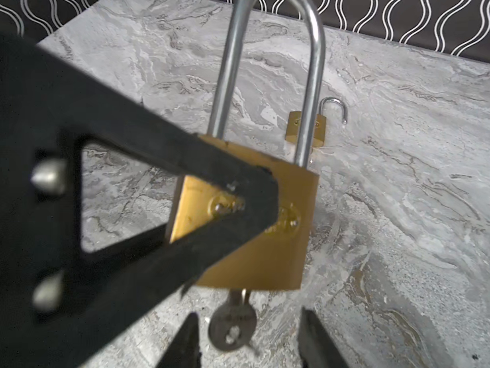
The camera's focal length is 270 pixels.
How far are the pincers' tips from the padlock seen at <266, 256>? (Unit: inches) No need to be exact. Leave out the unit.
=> 1
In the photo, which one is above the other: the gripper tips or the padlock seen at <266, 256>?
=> the padlock seen at <266, 256>
